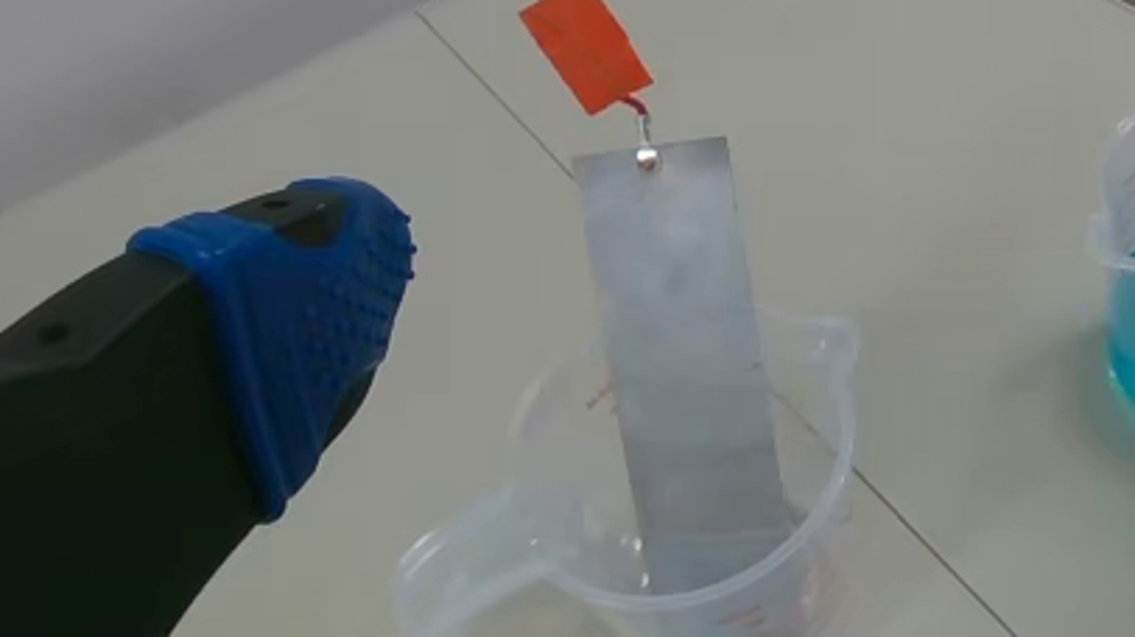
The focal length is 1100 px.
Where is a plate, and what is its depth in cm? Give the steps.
Position in the image: (694, 370)
Endpoints: (611, 378), (762, 350)
Span in the image = sqrt((762 - 611)^2 + (378 - 350)^2) = 154 px
Actual span: about 4.4 cm
Distance from the camera = focal length * actual span / span in the image = 1100 * 4.4 / 154 = 31.4 cm
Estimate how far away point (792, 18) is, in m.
0.563
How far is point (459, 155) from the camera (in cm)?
52.5
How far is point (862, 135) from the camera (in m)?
0.492
